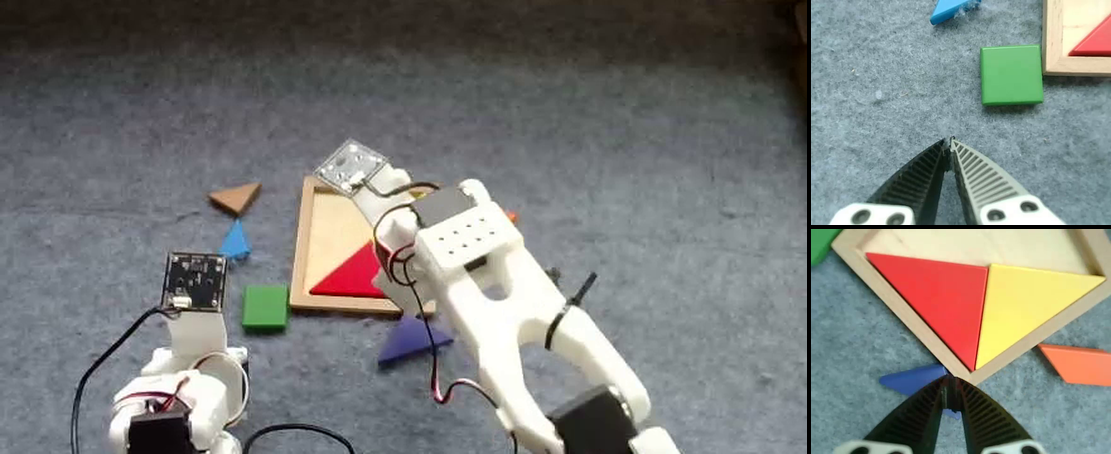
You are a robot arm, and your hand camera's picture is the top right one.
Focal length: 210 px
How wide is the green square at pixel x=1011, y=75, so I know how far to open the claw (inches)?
~1.4 in
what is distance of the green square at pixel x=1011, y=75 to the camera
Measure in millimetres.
~124 mm
